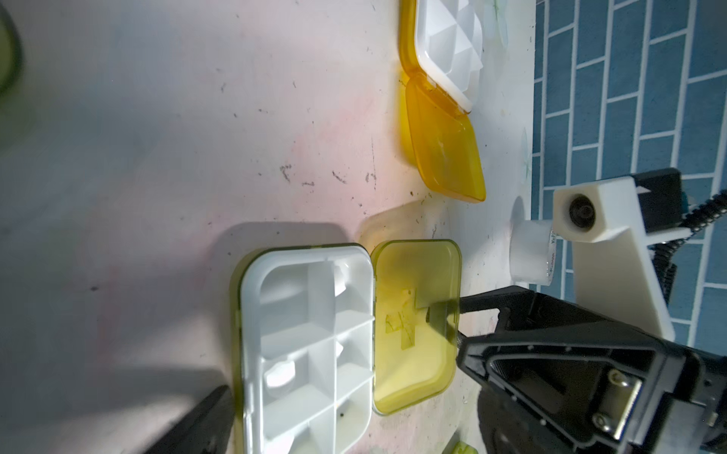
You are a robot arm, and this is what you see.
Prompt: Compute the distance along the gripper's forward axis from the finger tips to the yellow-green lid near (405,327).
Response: About 4.8 cm

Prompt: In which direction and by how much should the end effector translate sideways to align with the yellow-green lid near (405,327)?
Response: Right 2.9 cm

